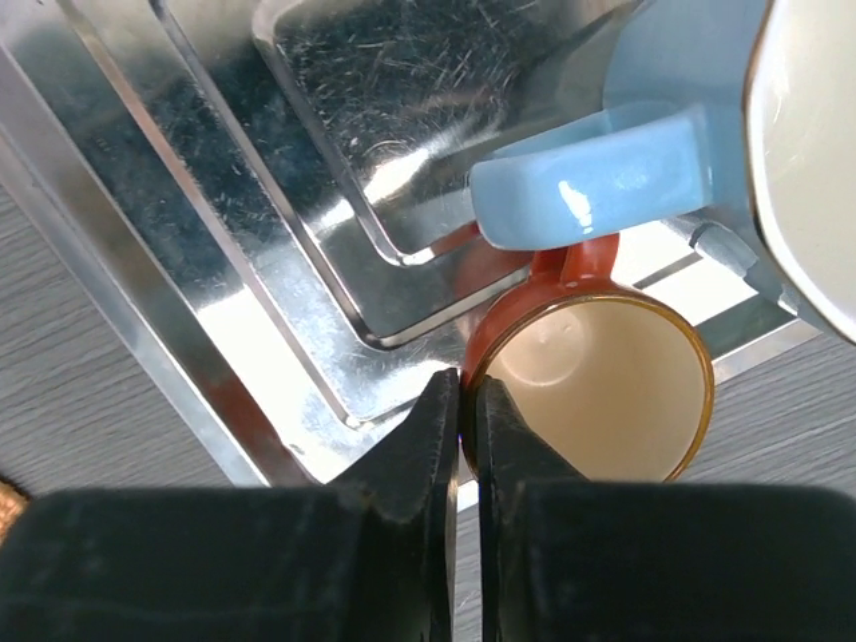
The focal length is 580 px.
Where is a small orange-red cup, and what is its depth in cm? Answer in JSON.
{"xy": [599, 361], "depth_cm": 15.2}
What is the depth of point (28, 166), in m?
0.171
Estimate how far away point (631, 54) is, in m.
0.142
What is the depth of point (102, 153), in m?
0.176
